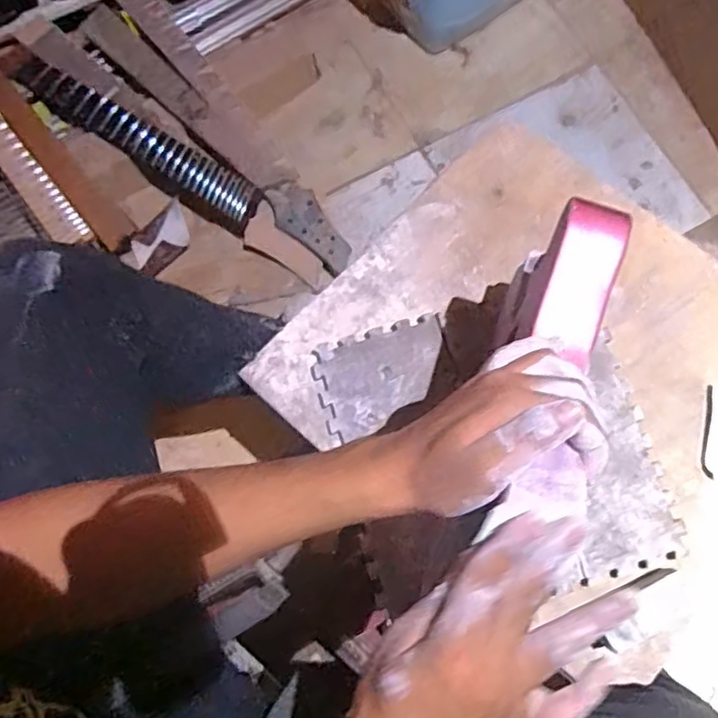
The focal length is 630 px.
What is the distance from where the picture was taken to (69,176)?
1.113 meters

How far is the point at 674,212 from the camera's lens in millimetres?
1084

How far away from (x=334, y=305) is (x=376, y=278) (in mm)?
56

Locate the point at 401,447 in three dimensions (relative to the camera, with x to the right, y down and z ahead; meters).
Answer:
(0.027, 0.051, 0.358)

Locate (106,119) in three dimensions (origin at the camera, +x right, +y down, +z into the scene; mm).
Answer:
(-424, -410, 1156)

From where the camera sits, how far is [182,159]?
1.154 m

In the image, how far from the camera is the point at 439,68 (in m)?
1.248

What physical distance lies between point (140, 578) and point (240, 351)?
1.195 feet

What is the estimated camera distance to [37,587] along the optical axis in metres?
0.349

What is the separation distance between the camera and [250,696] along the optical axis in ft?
1.636

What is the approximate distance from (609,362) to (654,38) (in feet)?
2.807

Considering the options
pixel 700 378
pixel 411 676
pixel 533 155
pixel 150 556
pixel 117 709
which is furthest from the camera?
pixel 533 155

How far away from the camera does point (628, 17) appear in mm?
1184

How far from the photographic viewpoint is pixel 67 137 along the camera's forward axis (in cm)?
121.0

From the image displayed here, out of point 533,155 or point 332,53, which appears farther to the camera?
point 332,53

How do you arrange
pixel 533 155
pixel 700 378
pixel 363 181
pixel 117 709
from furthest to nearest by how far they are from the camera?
pixel 363 181, pixel 533 155, pixel 700 378, pixel 117 709

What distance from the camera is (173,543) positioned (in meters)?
0.361

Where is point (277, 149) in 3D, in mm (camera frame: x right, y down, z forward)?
(-135, -369, 1146)

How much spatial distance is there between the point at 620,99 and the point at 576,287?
0.949 metres

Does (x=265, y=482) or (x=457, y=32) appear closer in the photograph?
(x=265, y=482)

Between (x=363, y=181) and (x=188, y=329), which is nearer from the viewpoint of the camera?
(x=188, y=329)

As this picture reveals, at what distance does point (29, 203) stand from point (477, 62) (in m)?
0.848

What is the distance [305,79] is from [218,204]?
0.938ft
